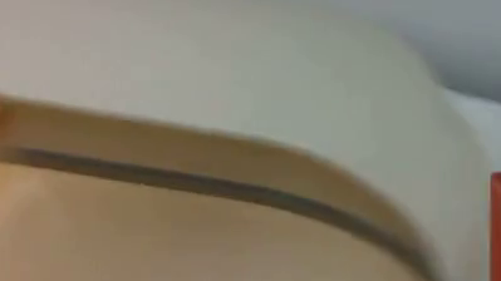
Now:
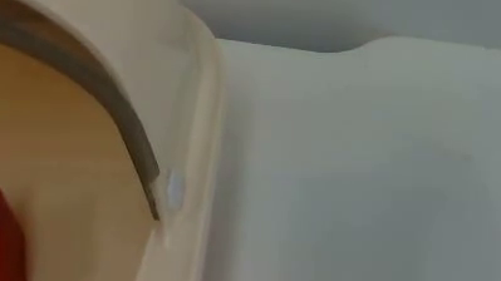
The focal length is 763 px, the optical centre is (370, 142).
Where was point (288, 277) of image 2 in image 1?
out of view
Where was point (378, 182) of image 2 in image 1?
out of view
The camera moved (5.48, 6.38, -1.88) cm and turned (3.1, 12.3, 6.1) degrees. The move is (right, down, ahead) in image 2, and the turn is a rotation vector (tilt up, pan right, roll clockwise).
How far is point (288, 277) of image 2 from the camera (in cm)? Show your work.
Match in image 1: out of view, so can't triangulate
Depth by eye ≈ 45.9 cm
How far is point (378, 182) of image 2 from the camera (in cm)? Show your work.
Match in image 1: out of view, so can't triangulate
Depth by eye ≈ 50.9 cm
